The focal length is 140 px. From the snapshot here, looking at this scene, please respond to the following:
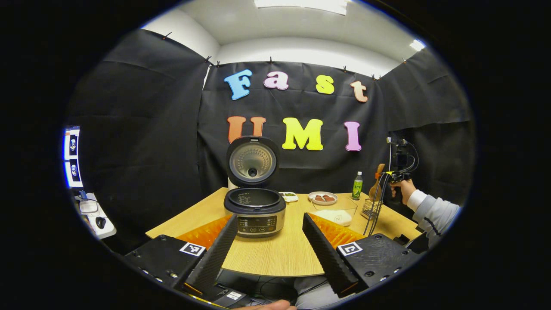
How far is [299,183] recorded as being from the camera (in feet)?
3.61

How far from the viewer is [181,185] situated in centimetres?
84.4

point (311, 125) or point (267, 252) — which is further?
point (311, 125)

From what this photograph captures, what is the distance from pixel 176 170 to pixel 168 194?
219 millimetres

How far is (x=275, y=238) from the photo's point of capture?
0.40 meters

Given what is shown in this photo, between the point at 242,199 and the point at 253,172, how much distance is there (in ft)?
0.46

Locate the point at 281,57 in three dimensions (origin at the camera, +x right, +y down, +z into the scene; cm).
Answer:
(5.2, -113.2, 101.7)

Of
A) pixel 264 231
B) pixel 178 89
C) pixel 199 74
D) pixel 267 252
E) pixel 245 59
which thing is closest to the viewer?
pixel 267 252

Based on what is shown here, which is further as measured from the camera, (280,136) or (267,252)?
(280,136)

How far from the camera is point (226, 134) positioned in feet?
3.38

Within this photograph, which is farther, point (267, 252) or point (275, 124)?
point (275, 124)

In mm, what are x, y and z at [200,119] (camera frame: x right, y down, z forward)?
(-640, -357, 989)

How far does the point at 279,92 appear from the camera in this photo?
105.8 centimetres

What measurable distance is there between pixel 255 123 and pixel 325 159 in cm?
66.9

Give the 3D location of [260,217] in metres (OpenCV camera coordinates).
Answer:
(-0.047, 0.203, 0.370)

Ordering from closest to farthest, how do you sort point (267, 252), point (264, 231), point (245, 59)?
point (267, 252)
point (264, 231)
point (245, 59)

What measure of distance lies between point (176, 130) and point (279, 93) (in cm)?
89.7

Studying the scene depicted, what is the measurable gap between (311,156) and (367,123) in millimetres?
663

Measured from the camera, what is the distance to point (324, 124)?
1.09 m

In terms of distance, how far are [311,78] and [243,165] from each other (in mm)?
1105

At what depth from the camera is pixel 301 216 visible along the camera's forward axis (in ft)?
1.93

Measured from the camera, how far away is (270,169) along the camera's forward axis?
0.57m

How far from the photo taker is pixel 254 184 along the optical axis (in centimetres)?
55.9
